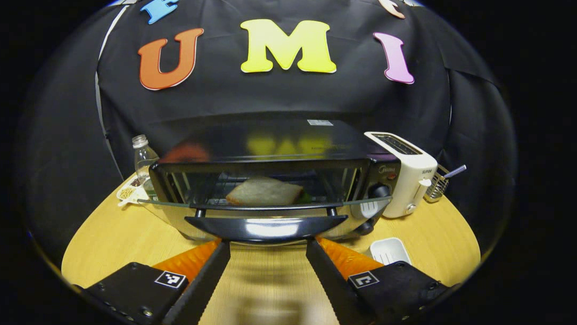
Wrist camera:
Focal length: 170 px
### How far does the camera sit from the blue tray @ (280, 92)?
I can't find the blue tray in this picture.

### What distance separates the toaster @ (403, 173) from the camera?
It's 25.2 cm away.

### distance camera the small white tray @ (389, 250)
Around 20.6 cm.

